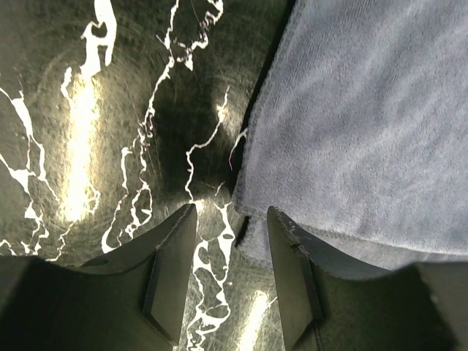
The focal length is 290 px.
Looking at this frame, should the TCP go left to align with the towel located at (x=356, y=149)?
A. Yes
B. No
B
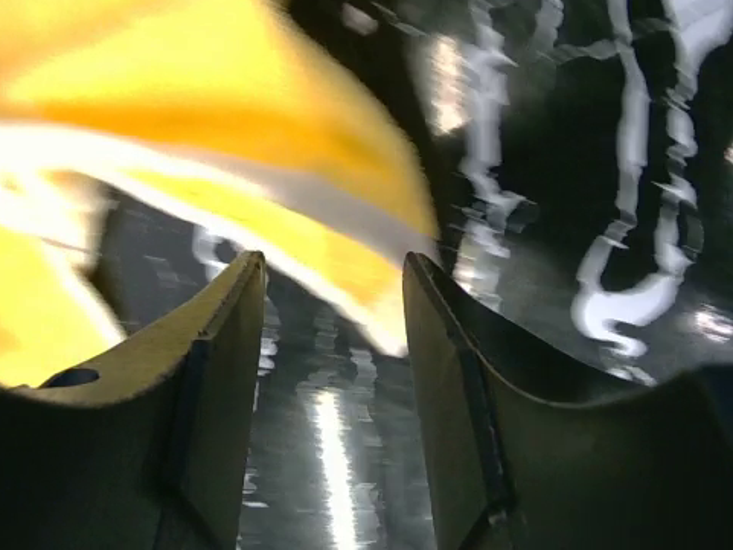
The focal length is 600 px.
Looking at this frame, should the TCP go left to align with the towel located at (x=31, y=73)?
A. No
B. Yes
B
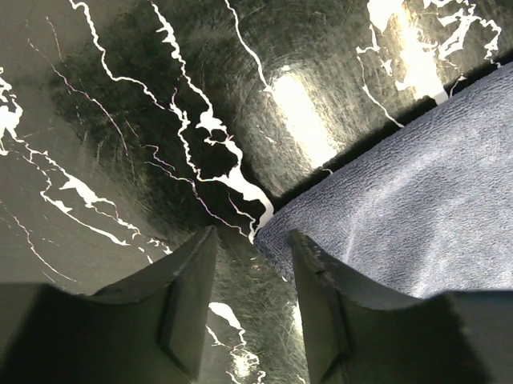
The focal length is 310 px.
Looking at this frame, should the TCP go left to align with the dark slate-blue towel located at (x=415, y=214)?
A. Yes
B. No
B
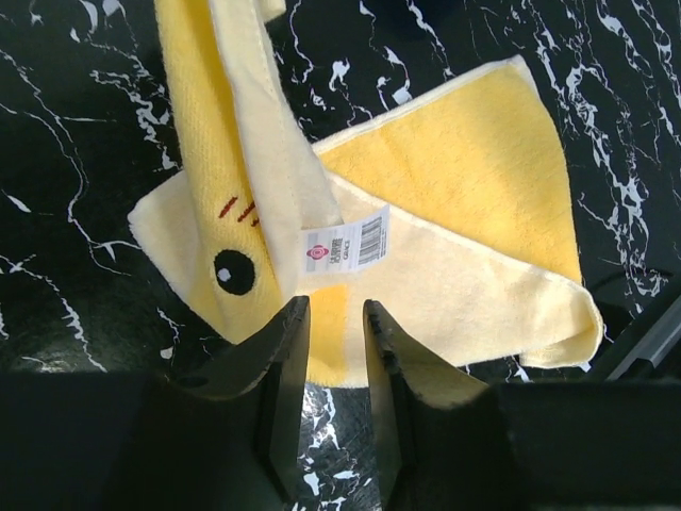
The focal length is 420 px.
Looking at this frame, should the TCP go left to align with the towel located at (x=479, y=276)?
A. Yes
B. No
B
